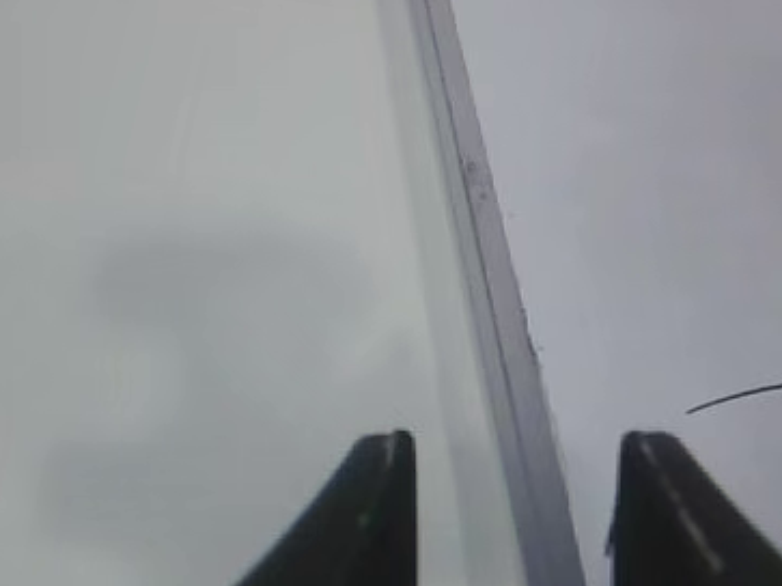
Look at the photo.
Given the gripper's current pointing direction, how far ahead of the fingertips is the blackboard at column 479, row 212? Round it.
Around 26cm forward.
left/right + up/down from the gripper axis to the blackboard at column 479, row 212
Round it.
You'd move 1cm left and 6cm down.
